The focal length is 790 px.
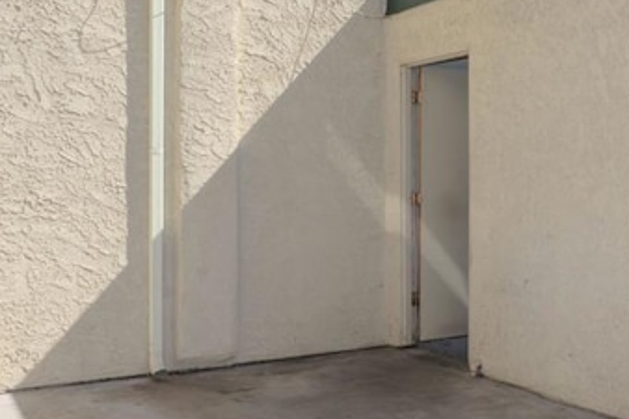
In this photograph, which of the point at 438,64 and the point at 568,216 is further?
the point at 438,64

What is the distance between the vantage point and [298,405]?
5.51m

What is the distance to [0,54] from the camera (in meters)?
5.91

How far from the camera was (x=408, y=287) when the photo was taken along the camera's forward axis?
721 centimetres

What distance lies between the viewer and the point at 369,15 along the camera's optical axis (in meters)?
7.20

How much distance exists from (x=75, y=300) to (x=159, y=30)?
7.15 feet

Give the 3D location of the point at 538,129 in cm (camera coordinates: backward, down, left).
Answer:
(-546, -57, -159)

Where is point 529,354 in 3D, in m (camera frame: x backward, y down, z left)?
(-5.63, 1.06, -1.57)

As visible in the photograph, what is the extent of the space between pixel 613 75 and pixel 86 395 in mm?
4291

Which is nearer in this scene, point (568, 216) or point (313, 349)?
point (568, 216)

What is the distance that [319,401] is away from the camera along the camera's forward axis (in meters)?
5.59

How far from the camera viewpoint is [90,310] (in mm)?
6271

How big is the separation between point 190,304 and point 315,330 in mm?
1199

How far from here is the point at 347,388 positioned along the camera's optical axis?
5907mm

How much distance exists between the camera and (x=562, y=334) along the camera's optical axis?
5.32 metres

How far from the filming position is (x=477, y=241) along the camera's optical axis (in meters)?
6.14

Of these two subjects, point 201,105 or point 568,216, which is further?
point 201,105

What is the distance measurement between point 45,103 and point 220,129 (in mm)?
1306

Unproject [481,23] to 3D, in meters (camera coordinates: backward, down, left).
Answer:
(-6.01, -1.45, -1.30)

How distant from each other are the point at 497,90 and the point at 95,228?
324 centimetres

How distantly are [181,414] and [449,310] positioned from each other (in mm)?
3030
